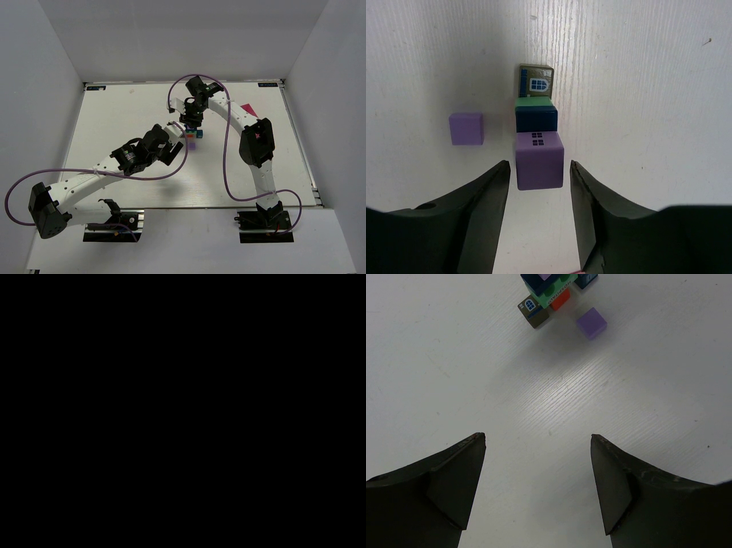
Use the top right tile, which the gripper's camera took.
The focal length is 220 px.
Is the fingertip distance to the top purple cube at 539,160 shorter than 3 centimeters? Yes
